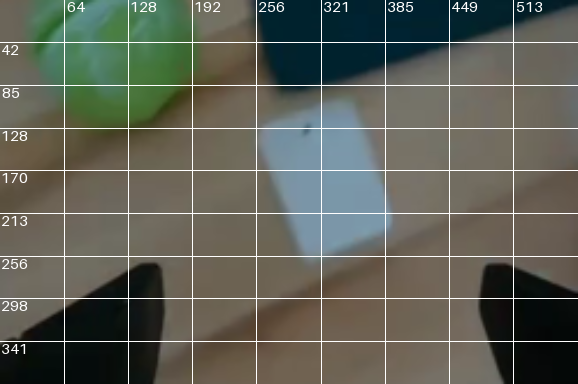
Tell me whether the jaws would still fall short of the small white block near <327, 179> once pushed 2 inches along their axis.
yes
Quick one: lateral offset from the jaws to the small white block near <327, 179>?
right 0.3 inches
